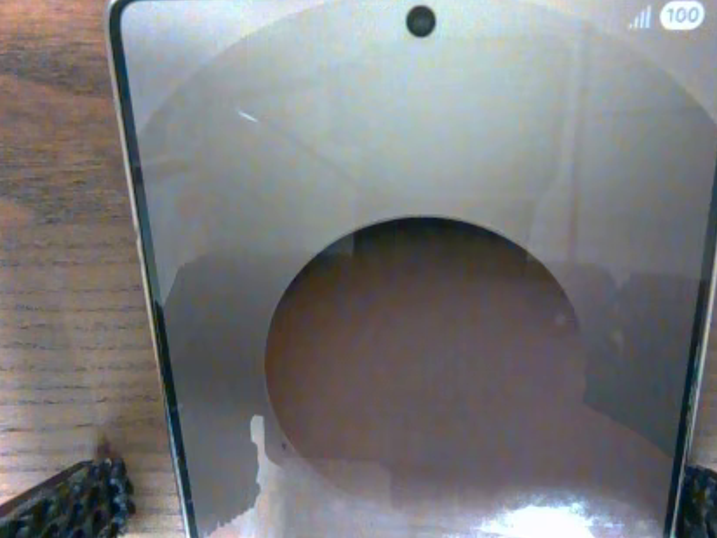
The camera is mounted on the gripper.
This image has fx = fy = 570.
Within 0.02 m, is the end effector aimed at the phone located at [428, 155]? Answer in JSON. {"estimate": false}
